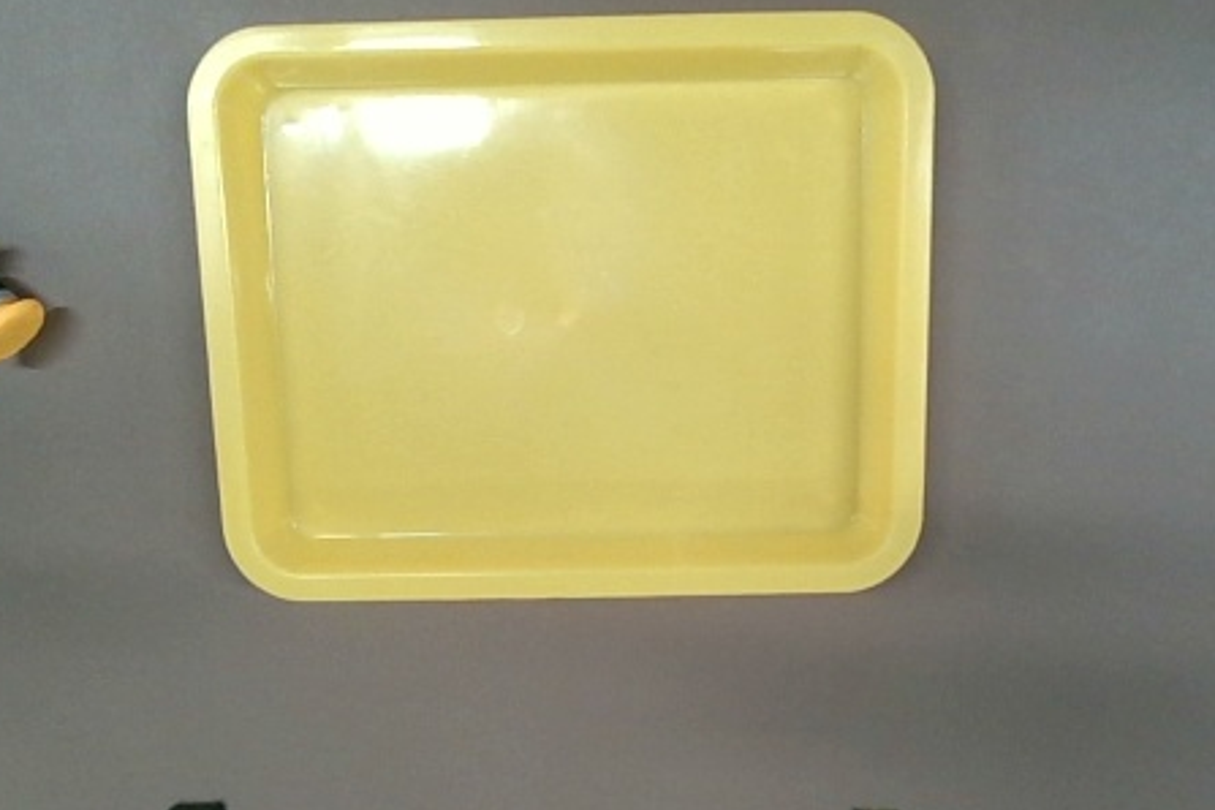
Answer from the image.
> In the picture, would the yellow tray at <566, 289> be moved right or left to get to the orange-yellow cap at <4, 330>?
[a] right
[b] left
b
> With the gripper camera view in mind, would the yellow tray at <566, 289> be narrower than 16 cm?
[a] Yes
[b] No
b
